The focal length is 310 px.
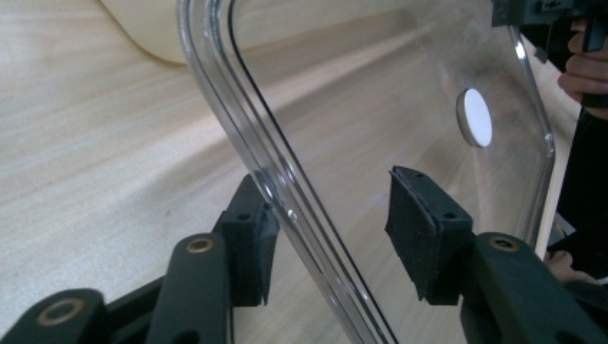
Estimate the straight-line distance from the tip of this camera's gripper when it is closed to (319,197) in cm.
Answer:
4.4

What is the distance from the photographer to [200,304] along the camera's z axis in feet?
0.17

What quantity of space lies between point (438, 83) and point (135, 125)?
0.789 ft

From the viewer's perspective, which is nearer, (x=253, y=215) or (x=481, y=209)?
(x=253, y=215)

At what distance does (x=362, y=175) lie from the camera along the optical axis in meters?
0.18

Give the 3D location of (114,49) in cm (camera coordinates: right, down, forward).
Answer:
(-8.9, -5.8, 14.5)

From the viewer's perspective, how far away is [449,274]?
0.237 feet

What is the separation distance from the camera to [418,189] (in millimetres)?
84

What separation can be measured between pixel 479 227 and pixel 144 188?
199 mm

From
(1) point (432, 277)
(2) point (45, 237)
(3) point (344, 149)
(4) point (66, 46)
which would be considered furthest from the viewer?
(3) point (344, 149)

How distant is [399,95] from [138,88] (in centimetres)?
17.6

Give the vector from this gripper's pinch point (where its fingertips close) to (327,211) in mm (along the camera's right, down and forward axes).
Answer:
(2, 12, 42)

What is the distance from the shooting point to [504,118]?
0.967 feet

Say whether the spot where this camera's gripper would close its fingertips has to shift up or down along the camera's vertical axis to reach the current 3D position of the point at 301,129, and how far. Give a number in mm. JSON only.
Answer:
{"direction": "up", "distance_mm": 31}

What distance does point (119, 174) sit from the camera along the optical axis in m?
0.12

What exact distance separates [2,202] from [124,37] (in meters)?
0.09

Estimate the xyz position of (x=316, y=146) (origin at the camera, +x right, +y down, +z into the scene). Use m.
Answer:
(0.007, -0.014, 0.173)

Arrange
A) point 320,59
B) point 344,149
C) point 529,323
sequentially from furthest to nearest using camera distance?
1. point 320,59
2. point 344,149
3. point 529,323

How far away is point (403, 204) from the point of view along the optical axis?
8.8cm

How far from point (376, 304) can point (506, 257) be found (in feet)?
0.29

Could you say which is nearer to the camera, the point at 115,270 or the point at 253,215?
the point at 253,215

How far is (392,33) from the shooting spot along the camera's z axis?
0.887 ft

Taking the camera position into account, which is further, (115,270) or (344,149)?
(344,149)

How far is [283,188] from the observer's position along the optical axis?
8.8cm

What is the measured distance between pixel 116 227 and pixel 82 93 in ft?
0.20

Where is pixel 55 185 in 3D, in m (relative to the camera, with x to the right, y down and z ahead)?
(-0.088, 0.005, 0.109)

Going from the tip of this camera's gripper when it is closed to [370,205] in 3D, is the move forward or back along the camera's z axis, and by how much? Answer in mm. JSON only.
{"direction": "forward", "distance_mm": 57}
